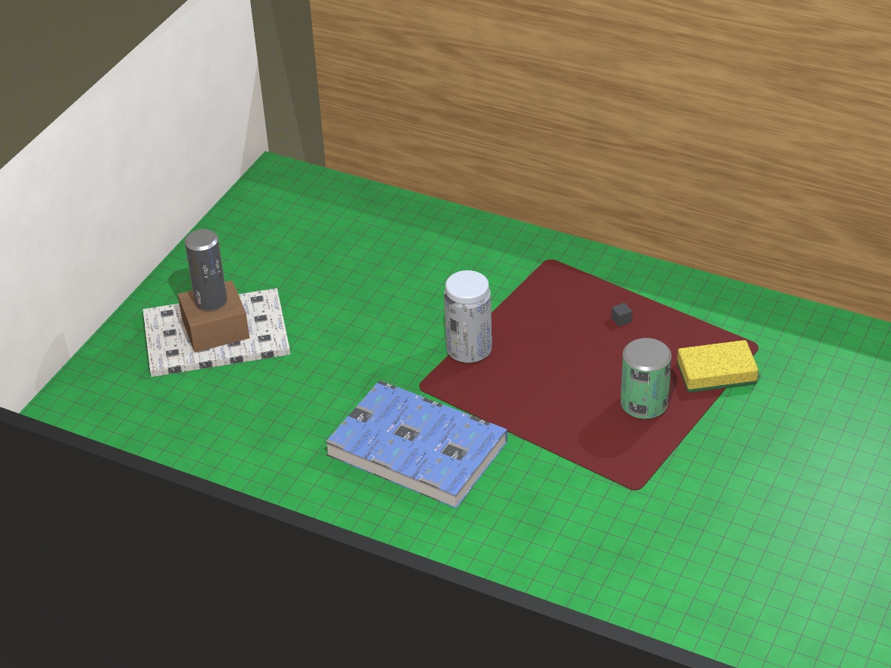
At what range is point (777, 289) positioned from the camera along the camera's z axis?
10.730 ft

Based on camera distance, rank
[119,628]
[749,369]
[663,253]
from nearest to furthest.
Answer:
[119,628] < [749,369] < [663,253]

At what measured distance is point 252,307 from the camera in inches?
116.21

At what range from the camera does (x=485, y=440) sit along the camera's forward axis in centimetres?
268.1

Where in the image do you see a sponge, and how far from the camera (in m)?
(717, 366), 2.779 m

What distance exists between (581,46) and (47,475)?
4.399 ft

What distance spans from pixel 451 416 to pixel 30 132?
85.31 inches

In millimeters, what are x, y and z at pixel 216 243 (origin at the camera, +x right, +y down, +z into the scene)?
(-362, -144, 2783)

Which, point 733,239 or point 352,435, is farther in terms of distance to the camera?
point 733,239

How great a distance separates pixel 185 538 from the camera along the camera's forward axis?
7.220 ft

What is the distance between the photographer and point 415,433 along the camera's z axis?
2.70 meters

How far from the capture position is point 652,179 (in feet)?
10.63

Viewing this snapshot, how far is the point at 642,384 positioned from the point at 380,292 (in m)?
0.53

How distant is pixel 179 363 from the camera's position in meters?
2.85

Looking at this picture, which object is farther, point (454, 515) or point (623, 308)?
point (623, 308)

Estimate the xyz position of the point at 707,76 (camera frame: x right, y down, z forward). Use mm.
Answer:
(452, -446, 3044)

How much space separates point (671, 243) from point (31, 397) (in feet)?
4.02

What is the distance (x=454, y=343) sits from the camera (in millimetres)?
2825
